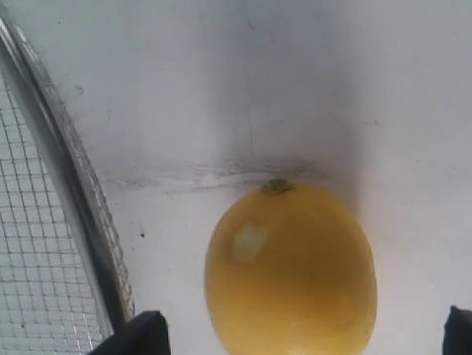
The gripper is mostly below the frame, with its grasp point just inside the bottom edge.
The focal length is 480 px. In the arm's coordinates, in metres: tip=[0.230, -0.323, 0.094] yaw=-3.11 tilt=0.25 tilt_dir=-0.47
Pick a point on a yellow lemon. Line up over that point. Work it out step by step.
Yellow lemon: at (290, 281)
Where the gripper would land: (316, 322)
Gap right in the picture: about -0.008 m
Gap up in the picture: about 0.011 m
Picture right, in the arm's axes = (cos(yaw), sin(yaw)) = (cos(-3.11), sin(-3.11)) = (-1.000, -0.032)
Picture up, in the arm's axes = (-sin(yaw), cos(yaw)) = (0.032, -1.000)
Move = gap right * picture right + gap up * picture up = -0.008 * (-1.000, -0.032) + 0.011 * (0.032, -1.000) = (0.008, -0.011) m
Target = tip + move = (0.230, -0.323) + (0.008, -0.011) = (0.238, -0.334) m
Distance to move = sqrt(0.008^2 + (-0.011)^2) = 0.014 m
Lined up before the move (within 0.02 m)? 0.014 < 0.02, so yes
